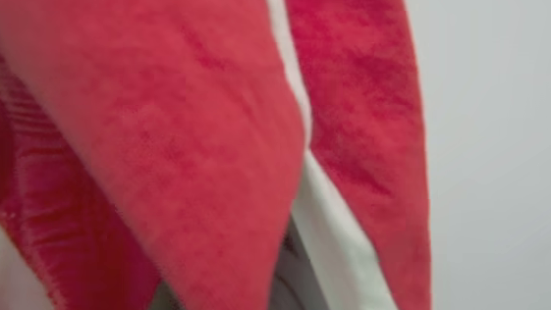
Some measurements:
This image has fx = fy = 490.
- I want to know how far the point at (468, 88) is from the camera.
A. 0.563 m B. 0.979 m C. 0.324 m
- A
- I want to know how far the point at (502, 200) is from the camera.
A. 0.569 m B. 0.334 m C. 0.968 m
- A
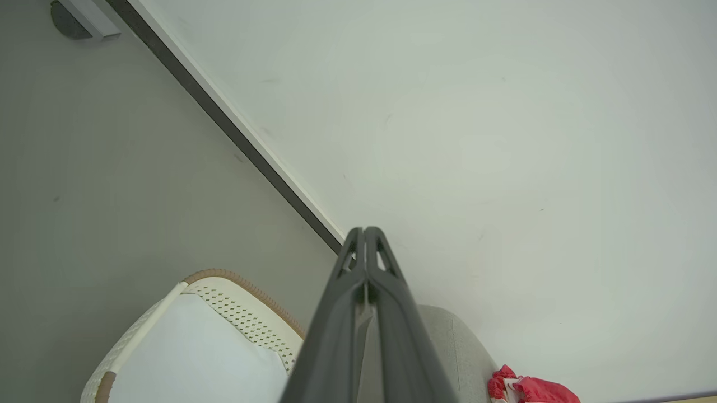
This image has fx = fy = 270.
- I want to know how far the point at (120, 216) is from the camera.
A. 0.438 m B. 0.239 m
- A
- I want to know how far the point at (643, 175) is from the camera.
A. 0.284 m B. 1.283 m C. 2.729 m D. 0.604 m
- D
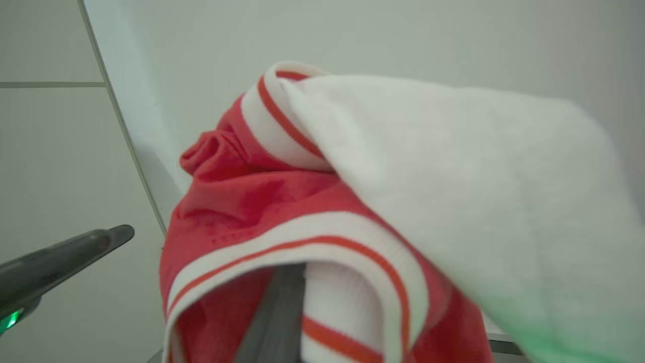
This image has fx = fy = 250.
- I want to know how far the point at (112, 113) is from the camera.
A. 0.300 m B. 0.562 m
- B
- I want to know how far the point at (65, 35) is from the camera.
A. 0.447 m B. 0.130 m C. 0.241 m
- A
